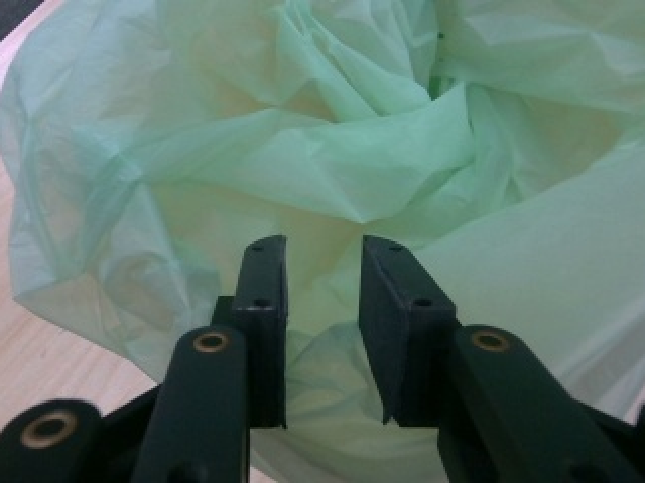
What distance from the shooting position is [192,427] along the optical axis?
0.051 meters

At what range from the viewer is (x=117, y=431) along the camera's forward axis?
0.061 meters

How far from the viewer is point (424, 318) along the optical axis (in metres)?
0.075

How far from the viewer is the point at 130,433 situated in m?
0.062

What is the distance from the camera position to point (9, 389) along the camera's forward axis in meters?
0.229

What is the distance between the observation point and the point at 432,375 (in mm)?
78

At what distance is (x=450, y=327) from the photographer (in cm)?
7.6

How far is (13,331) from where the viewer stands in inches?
9.41

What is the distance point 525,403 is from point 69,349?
9.76 inches

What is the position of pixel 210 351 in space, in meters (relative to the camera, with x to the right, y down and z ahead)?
(-0.017, 0.017, 0.066)

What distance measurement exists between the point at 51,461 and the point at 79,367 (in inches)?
8.44

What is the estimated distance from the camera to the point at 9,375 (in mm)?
232

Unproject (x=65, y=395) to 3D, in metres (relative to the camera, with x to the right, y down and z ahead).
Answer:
(-0.141, 0.085, 0.227)

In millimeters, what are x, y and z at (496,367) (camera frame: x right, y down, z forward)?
(25, 18, 65)
